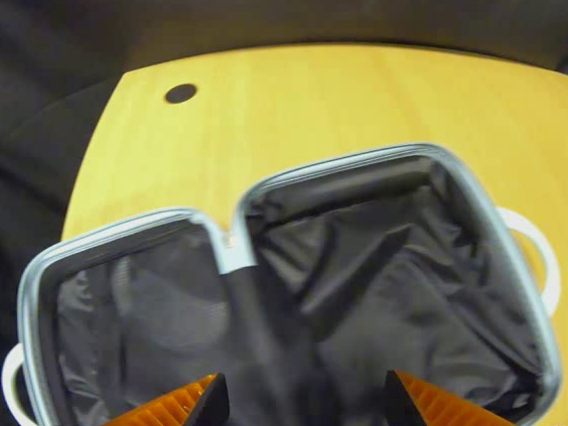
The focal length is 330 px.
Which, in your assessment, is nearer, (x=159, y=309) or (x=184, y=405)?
(x=184, y=405)

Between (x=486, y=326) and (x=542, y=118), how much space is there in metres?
0.46

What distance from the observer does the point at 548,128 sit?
0.40m

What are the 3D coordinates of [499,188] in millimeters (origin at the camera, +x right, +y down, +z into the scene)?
(272, -44, 346)

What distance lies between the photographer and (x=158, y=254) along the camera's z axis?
0.27 metres

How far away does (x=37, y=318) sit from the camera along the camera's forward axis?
228mm

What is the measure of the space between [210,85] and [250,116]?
12.0 centimetres

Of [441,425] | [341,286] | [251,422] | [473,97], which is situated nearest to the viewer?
[441,425]

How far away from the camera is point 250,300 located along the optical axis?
22.2 cm

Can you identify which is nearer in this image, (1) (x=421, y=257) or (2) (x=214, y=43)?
(1) (x=421, y=257)

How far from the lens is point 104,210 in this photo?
0.36m

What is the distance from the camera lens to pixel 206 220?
0.863ft

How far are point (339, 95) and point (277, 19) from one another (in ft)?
0.66

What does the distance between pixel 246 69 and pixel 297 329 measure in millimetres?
463

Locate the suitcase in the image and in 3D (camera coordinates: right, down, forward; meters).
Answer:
(289, 316), at (0.004, 0.091, 0.238)

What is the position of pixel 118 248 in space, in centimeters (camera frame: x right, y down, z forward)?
(-15.7, 3.3, 27.4)

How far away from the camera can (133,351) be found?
231 mm

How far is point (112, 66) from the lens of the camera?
497 mm
